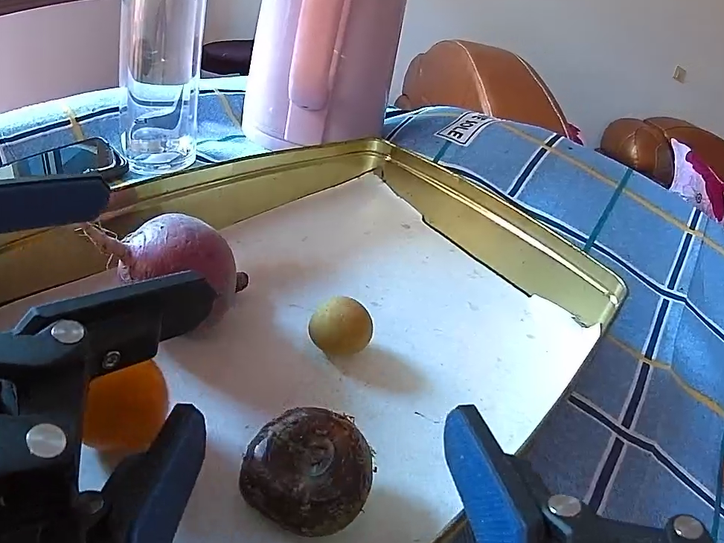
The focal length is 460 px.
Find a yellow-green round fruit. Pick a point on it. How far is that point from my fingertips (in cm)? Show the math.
Where the fingertips would meet: pixel (326, 418), depth ≈ 12.9 cm
Yellow-green round fruit: pixel (339, 326), depth ≈ 18.9 cm
Ahead = object depth − fingertip depth = 18.9 − 12.9 = 6.0 cm
Right of the fingertips ≈ 0.6 cm
Down from the fingertips ≈ -2.2 cm
Distance = √(ahead² + right² + down²) = √(6.0² + 0.6² + (-2.2)²) = 6.4 cm
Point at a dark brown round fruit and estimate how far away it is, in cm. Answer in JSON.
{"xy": [306, 471], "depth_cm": 12.6}
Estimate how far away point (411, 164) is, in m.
0.295
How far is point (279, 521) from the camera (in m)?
0.126
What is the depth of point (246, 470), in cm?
13.2
